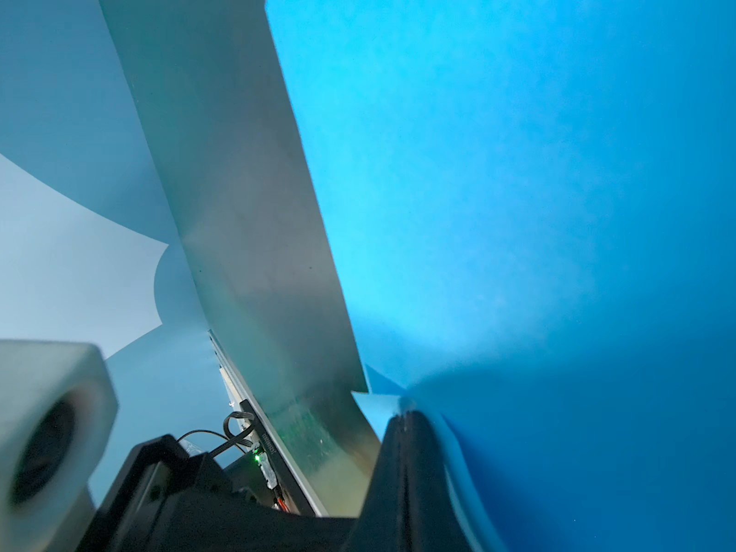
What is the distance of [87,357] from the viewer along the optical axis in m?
0.07

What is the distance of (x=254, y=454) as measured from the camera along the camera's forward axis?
1.234 feet

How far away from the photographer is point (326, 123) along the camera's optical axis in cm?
7.8

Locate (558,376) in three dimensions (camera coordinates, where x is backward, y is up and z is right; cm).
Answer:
(-5.2, -1.6, 3.3)

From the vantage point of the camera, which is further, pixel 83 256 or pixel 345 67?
pixel 83 256

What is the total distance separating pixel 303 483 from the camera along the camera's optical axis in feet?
1.02

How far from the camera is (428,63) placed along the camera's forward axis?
1.92 inches

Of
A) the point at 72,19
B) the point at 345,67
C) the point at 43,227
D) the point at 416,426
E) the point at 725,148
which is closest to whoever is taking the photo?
the point at 725,148

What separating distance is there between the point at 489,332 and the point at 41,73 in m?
0.60

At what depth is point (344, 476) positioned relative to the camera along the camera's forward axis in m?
0.18

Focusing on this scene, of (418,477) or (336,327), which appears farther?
(336,327)

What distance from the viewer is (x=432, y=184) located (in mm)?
58

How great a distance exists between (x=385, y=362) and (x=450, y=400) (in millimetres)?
26

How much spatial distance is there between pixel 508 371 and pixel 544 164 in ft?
0.13

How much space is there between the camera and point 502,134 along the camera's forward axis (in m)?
0.04

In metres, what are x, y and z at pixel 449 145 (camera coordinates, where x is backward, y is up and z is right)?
(-0.052, 0.022, 0.015)

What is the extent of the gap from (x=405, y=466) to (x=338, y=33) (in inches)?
3.56
